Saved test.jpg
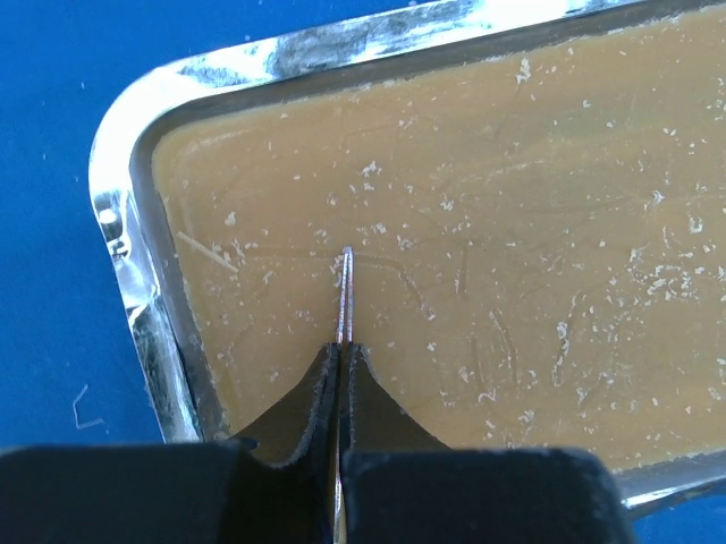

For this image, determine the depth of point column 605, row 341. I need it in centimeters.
15.8 centimeters
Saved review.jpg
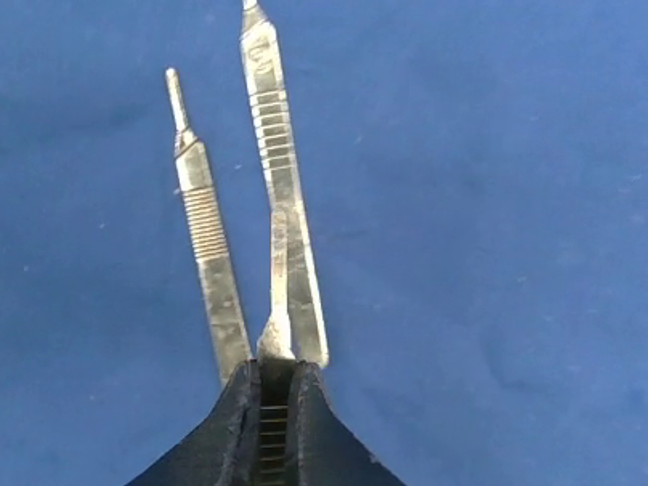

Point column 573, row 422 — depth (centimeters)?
21.1 centimeters
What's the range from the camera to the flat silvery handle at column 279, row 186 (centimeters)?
18.3 centimeters
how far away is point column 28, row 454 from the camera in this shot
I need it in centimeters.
19.5 centimeters
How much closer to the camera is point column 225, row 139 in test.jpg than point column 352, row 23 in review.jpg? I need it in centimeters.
3.1 centimeters
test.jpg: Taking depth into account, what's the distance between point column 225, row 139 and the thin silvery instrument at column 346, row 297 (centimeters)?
6.5 centimeters
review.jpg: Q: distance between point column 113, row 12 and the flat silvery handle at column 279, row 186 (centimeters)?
6.4 centimeters
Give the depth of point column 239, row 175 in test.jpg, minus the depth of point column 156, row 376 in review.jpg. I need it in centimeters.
-4.7 centimeters
